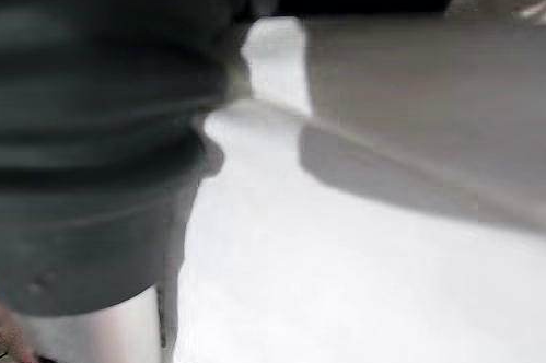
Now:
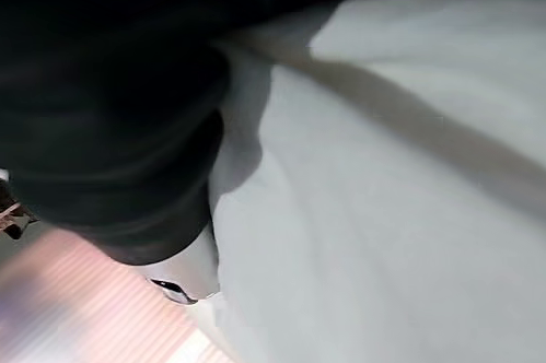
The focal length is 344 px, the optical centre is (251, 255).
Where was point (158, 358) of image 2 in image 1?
out of view
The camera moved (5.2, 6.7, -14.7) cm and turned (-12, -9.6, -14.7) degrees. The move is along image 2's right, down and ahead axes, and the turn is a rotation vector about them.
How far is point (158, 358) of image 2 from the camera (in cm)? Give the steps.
Same point in image 1: out of view, so can't triangulate
Estimated depth: about 151.2 cm
